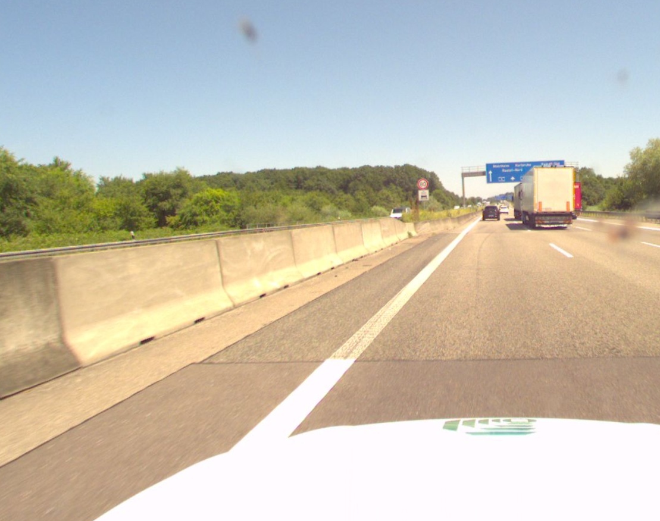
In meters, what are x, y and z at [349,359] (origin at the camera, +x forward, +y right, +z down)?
(6.17, 0.27, 0.99)

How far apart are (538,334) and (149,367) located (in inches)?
164

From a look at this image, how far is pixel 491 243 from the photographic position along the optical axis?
77.1ft

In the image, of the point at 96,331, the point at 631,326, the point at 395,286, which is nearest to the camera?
the point at 631,326

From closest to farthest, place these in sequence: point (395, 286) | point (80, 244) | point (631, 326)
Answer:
point (631, 326), point (395, 286), point (80, 244)

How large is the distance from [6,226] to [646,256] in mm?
54273

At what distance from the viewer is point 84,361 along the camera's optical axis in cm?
689

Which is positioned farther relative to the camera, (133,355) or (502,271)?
(502,271)

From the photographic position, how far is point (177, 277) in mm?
9084

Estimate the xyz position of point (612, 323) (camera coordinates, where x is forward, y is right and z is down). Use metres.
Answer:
(6.82, 3.59, 0.84)

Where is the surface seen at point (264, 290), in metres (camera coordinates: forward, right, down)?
(11.46, -1.04, 0.51)

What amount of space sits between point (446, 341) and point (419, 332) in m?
0.63

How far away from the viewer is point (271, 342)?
7.25 metres

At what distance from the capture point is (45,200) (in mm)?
54163

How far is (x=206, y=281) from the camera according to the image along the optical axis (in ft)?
32.1

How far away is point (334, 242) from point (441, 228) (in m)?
22.4

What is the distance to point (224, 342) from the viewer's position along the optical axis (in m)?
7.52

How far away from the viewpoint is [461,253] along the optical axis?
18.8m

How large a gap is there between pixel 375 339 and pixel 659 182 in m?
59.0

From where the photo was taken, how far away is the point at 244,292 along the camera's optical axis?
10767mm

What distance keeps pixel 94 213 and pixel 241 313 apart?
4595cm

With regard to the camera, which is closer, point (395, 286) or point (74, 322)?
point (74, 322)

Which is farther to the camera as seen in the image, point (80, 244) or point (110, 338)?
point (80, 244)
